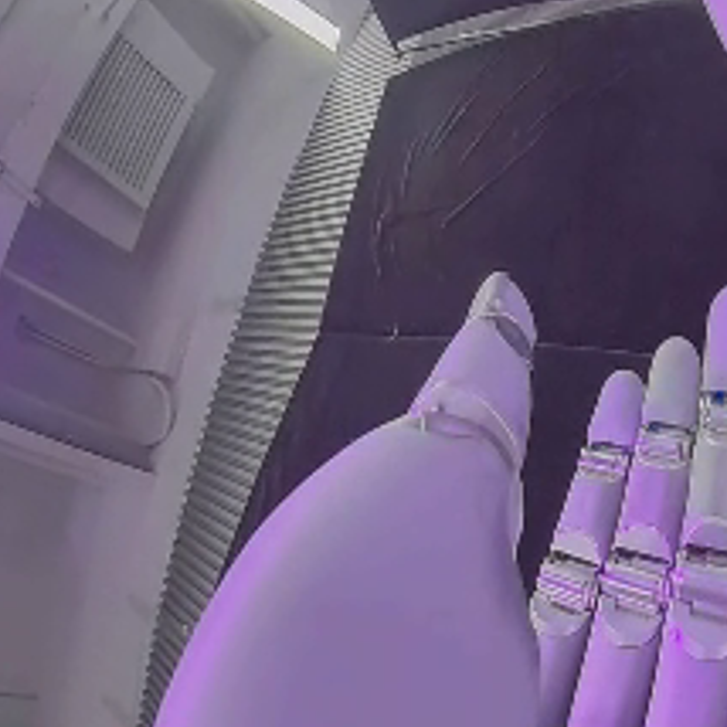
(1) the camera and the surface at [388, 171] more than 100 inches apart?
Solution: Nope.
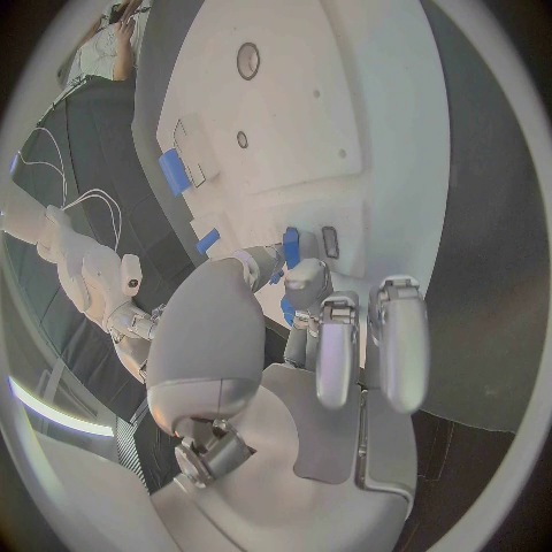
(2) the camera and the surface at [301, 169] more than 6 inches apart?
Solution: Nope.
